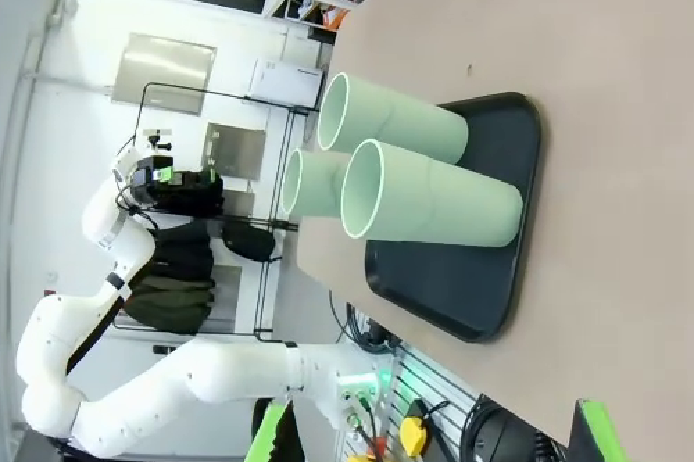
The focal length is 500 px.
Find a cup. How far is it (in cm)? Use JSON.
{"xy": [360, 111], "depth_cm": 49.5}
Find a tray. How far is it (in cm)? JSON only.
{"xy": [458, 289], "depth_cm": 56.2}
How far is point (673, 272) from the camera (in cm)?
33.3
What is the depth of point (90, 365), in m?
3.721
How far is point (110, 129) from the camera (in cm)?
351.6
